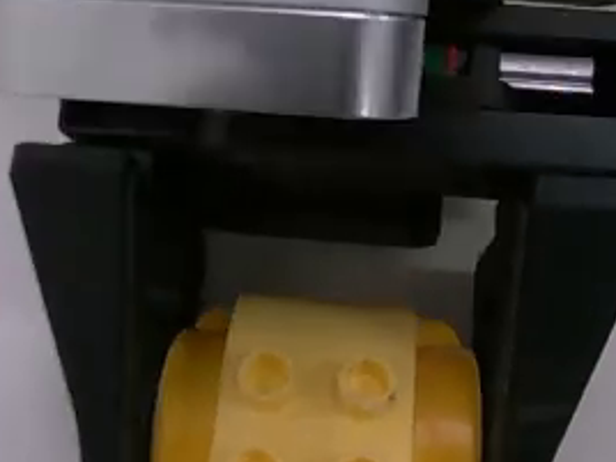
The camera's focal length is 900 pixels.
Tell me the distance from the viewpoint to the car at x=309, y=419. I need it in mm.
around 145 millimetres
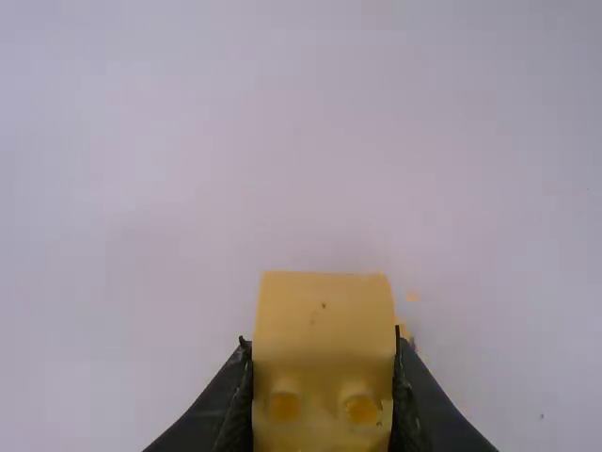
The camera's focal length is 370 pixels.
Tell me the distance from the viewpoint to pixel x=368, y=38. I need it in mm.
around 217 millimetres
